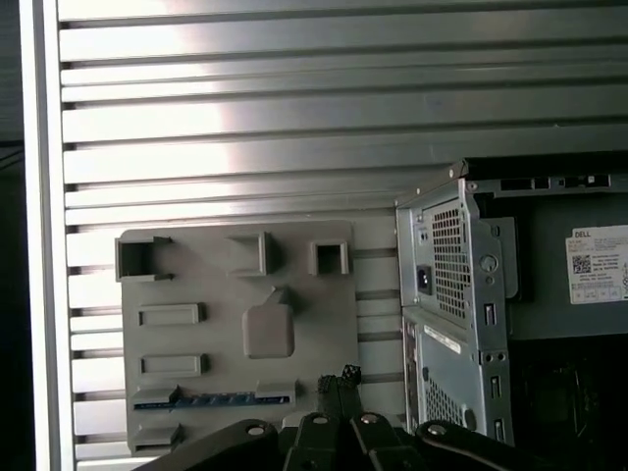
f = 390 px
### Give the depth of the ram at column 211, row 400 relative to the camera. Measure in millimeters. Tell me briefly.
Estimated at 349 millimetres.

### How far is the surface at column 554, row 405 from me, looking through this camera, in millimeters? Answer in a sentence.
I'd say 351 millimetres.

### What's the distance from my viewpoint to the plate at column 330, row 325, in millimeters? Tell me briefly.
Depth: 365 millimetres.

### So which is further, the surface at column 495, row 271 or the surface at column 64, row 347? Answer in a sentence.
The surface at column 64, row 347 is farther.

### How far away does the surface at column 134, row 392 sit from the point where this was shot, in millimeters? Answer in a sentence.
It's about 359 millimetres away.

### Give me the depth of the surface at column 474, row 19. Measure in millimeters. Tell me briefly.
Approximately 381 millimetres.

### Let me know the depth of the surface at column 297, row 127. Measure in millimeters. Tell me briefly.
375 millimetres or so.

